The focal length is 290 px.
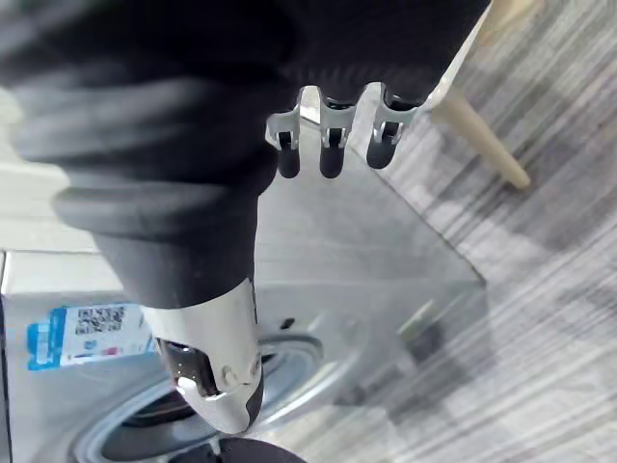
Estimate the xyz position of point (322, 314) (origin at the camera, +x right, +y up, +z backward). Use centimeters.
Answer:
(2.6, -8.7, -34.8)

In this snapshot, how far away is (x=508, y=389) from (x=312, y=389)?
351 millimetres

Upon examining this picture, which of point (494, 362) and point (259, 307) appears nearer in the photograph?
point (259, 307)

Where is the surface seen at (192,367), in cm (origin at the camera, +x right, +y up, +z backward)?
(-3.4, -4.0, -9.2)

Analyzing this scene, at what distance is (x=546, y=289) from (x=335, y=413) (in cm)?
61.7

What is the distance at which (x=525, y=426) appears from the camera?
0.498m

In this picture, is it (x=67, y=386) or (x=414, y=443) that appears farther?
(x=414, y=443)

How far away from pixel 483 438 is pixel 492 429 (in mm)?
27

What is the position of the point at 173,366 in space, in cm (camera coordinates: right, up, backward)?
(-4.1, -4.0, -9.4)

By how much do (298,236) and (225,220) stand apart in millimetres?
264

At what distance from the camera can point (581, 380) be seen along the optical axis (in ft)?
1.467

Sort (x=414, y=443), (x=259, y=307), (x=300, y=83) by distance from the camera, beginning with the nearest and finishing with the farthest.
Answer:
(x=300, y=83)
(x=259, y=307)
(x=414, y=443)

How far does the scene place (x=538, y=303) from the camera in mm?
494

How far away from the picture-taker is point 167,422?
17.63 inches

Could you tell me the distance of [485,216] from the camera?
55.6 centimetres

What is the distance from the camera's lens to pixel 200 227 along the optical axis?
0.064m

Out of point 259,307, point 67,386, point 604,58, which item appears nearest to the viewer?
point 67,386

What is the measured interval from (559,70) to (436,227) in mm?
326

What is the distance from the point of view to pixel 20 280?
0.150 meters

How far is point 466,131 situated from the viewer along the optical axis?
0.343 metres

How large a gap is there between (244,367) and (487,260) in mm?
585

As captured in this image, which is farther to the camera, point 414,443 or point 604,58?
point 414,443

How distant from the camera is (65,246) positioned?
17.3 cm
